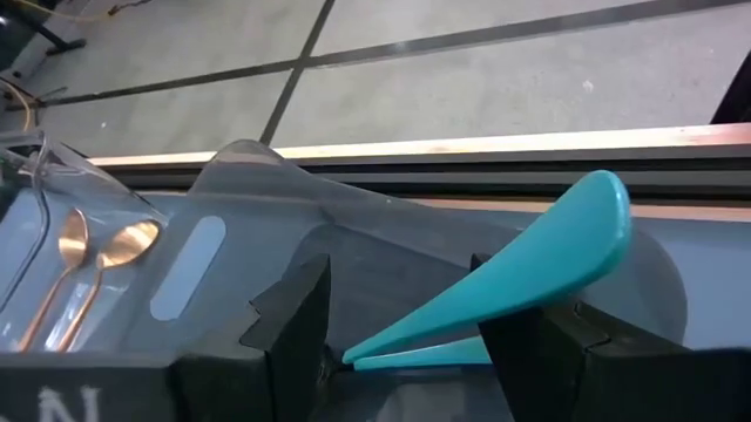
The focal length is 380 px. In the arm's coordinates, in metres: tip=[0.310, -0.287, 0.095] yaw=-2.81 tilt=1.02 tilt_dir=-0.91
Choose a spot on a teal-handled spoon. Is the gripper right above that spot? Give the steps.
Teal-handled spoon: at (516, 287)
Spot straight below the gripper: (481, 337)
Error right in the picture ≈ 0.030 m
Error up in the picture ≈ -0.018 m, ignoring height (the point only appears above the landing spot because of the viewpoint)
Picture right, in the arm's axes = (cos(yaw), sin(yaw)) = (cos(-2.81), sin(-2.81)) = (-0.946, -0.326)
Picture up, in the arm's axes = (-sin(yaw), cos(yaw)) = (0.326, -0.946)
Move = error right · picture right + error up · picture up = 0.030 · (-0.946, -0.326) + (-0.018) · (0.326, -0.946) = (-0.034, 0.007) m
Target = tip + move = (0.310, -0.287) + (-0.034, 0.007) = (0.276, -0.280) m
Distance to move = √((-0.034)² + 0.007²) = 0.035 m
Lined up (within 0.02 m)? 0.035 ≥ 0.02, so no
